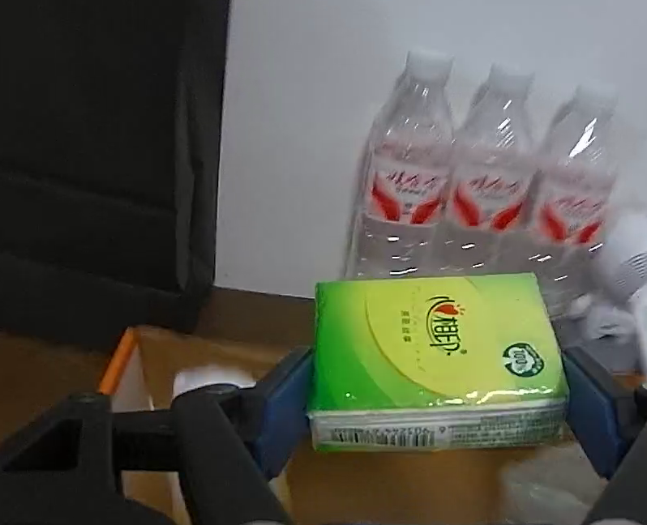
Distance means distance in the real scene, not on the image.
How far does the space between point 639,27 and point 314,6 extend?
25.4 centimetres

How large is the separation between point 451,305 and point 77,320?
1.120ft

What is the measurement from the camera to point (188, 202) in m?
0.370

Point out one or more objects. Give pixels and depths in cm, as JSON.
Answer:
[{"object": "green rectangular tissue pack", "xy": [435, 366], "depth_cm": 13.5}]

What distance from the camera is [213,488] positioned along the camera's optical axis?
7.5 centimetres

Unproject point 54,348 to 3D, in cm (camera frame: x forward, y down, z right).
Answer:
(41.3, 6.5, -20.0)

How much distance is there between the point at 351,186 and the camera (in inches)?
19.00

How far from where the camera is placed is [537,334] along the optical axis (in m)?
0.138

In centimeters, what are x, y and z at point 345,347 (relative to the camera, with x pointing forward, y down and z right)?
(14.1, 2.0, 0.5)

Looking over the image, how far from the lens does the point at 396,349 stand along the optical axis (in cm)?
13.9

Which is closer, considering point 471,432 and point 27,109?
point 471,432

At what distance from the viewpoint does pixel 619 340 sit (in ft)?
1.582

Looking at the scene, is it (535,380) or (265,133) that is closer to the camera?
(535,380)

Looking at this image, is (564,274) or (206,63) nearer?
(206,63)

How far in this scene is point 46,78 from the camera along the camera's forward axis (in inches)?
13.33

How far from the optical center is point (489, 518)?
326 millimetres

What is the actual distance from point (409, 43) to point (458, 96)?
54mm

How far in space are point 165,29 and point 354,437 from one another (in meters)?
0.270
